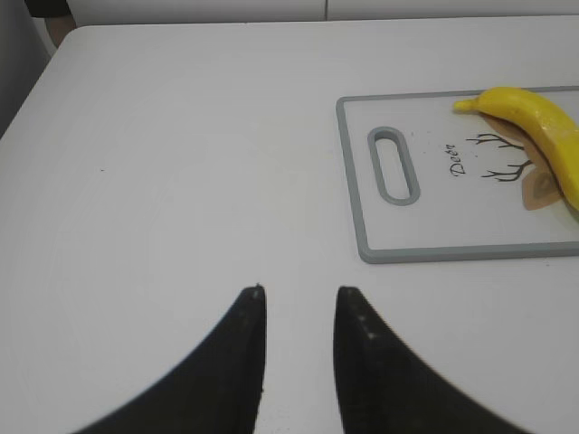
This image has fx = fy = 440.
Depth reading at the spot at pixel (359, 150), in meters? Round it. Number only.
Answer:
0.47
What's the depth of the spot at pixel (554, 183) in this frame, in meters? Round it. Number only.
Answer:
0.43
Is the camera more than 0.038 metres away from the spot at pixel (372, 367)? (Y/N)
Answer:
Y.
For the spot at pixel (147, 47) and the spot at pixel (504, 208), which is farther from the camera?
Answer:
spot at pixel (147, 47)
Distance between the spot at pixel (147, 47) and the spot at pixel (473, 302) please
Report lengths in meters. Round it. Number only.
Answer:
0.52
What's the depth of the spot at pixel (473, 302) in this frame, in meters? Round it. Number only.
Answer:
0.36
